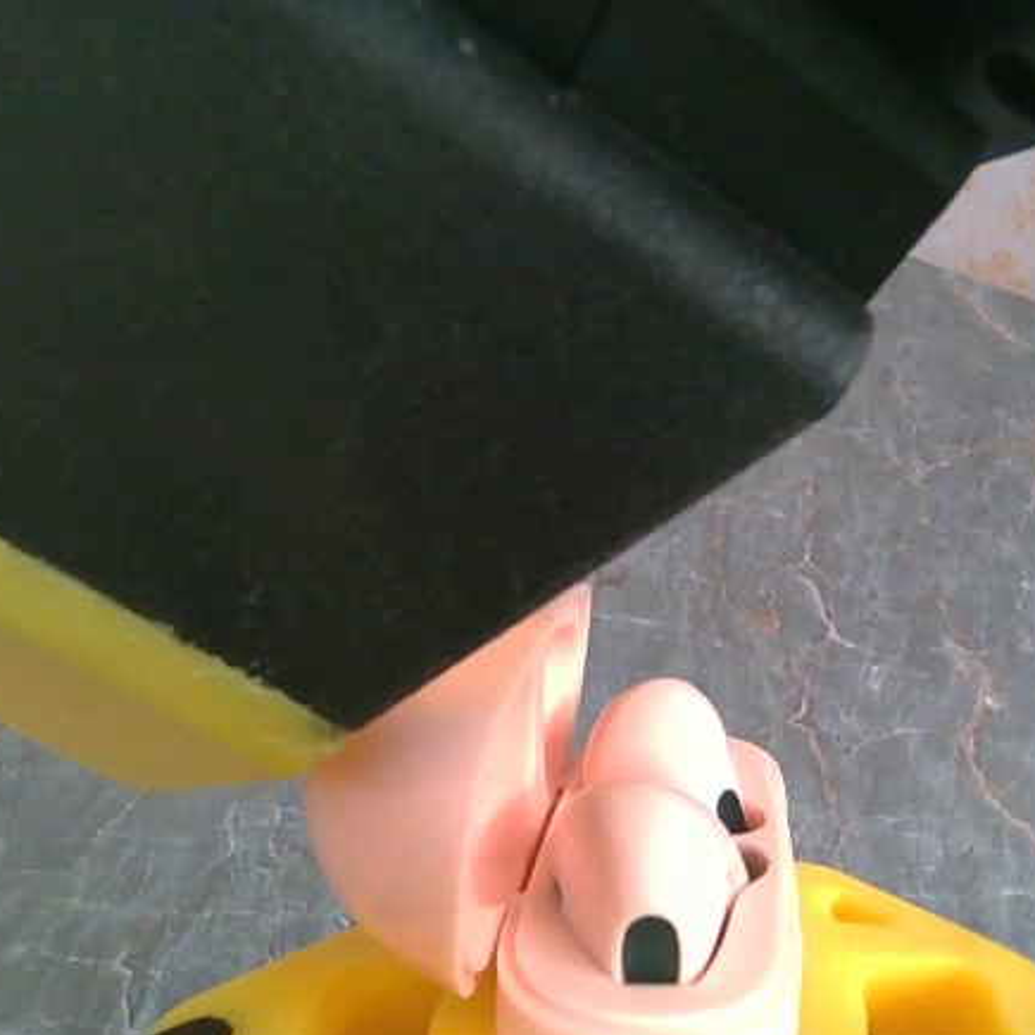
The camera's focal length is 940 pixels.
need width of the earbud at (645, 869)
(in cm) It measures about 1.3 cm.
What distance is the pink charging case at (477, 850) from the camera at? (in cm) Roughly 5.9 cm from the viewpoint.
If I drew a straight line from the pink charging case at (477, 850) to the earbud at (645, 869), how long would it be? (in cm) 1.1 cm or so.
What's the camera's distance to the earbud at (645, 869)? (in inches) 2.2 in, roughly.
